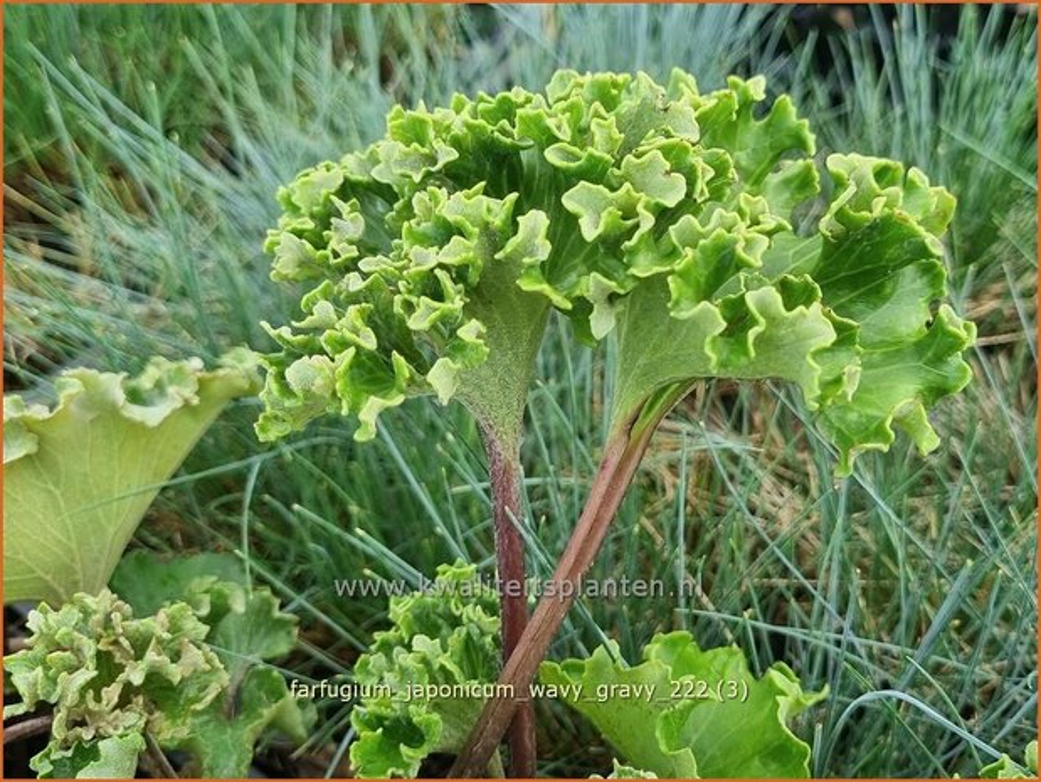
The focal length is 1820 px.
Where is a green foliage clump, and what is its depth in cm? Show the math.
Pixel: (616, 258)
Endpoints: (268, 248), (944, 273)
Apparent size = √((944 - 268)² + (273 - 248)²) = 676 px
Physical size ≈ 20.0 cm
Depth = focal length · physical size / apparent size = 1820 · 20.0 / 676 = 53.8 cm
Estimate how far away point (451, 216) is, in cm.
52.2
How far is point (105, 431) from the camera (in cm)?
60.4
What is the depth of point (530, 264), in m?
0.518
